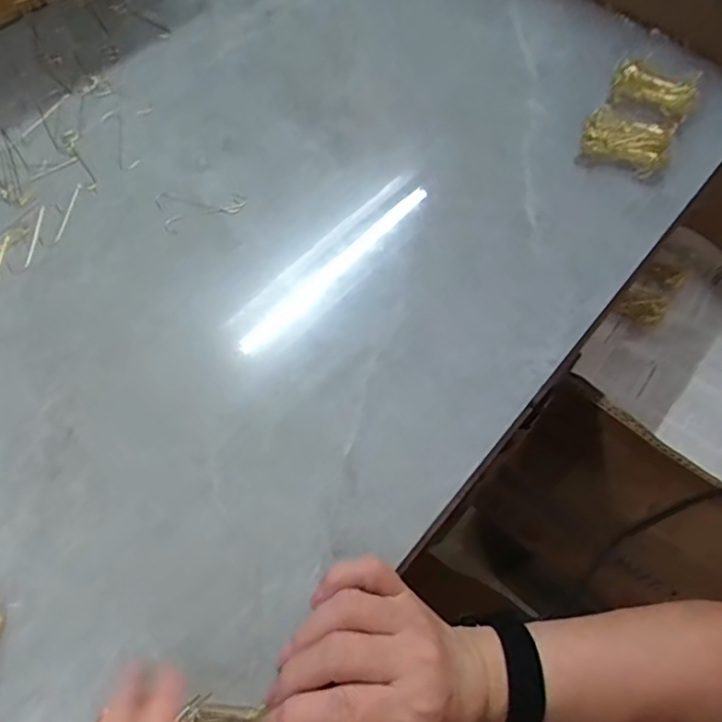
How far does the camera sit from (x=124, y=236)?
0.442 meters

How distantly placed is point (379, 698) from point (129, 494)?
178mm

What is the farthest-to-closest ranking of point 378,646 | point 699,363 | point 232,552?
point 699,363, point 232,552, point 378,646

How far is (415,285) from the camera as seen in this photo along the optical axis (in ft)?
1.424

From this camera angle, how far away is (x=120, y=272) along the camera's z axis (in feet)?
1.401

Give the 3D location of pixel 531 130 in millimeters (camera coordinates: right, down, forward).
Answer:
(151, -203, 529)

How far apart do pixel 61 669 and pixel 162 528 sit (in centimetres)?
8.2

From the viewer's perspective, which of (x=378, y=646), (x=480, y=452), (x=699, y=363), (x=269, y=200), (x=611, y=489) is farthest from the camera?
(x=699, y=363)

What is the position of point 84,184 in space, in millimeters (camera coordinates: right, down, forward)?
(-213, -136, 462)

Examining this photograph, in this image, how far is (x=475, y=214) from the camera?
474mm

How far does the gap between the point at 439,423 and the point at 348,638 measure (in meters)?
0.141

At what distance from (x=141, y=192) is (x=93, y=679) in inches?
13.14

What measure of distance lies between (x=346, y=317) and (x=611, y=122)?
29.4 centimetres

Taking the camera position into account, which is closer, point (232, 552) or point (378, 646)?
point (378, 646)

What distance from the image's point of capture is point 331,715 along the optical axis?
27.3 cm

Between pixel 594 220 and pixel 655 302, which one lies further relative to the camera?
pixel 655 302

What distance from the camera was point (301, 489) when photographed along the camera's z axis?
1.179 ft

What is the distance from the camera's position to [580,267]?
18.10 inches

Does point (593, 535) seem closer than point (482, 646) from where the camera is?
No

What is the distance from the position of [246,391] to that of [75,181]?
0.227 metres

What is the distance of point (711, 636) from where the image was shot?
353 millimetres

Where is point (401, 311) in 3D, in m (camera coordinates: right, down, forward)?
(0.028, -0.035, 0.421)

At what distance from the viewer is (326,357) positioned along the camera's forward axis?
0.402 m
